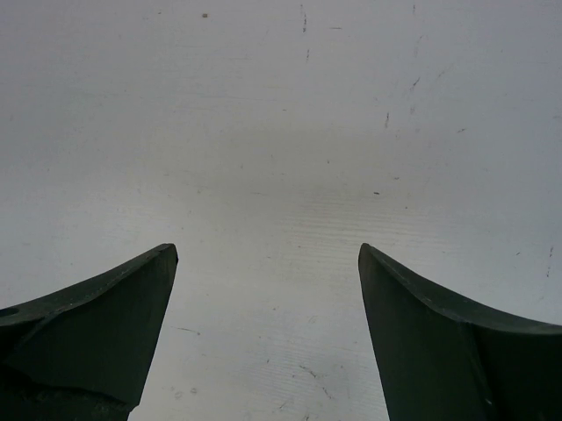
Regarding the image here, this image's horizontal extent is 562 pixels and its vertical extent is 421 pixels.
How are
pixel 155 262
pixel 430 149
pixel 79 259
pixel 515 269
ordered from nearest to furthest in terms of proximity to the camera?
1. pixel 155 262
2. pixel 515 269
3. pixel 430 149
4. pixel 79 259

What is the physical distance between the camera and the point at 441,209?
290 mm

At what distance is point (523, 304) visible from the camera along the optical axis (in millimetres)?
265

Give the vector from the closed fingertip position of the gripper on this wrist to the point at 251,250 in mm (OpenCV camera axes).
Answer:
(-21, 15, 164)

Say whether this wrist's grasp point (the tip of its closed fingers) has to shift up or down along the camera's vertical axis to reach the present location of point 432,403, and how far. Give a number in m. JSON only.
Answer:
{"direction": "down", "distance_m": 0.028}

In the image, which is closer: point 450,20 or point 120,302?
point 120,302

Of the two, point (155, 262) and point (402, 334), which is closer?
point (402, 334)

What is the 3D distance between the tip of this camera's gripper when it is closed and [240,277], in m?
0.17

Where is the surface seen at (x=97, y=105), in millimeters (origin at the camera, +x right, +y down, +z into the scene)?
(-203, -121, 376)

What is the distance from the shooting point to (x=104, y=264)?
0.34m

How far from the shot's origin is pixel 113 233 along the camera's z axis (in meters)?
0.34

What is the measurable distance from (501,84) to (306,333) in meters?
0.28

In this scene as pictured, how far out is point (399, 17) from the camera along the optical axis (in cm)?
32.9

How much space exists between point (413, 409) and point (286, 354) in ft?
0.70

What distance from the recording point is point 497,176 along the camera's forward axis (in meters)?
0.29

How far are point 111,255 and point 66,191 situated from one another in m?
0.09

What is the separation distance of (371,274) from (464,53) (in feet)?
0.93

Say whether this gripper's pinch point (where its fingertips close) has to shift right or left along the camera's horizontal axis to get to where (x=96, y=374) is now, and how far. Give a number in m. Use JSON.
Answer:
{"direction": "left", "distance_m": 0.041}

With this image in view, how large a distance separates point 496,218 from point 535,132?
83 millimetres

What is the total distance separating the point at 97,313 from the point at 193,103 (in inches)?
12.01

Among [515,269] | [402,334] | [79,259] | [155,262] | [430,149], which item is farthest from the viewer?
[79,259]

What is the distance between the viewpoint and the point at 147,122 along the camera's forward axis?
36.0 cm

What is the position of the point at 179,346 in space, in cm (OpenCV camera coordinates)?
(-9.2, 11.8, 30.9)

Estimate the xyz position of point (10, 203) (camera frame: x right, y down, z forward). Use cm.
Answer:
(-29.8, -1.3, 37.3)

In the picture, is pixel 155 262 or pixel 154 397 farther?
pixel 154 397

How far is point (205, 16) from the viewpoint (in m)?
0.37

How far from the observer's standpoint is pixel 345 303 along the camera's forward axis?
0.29 m
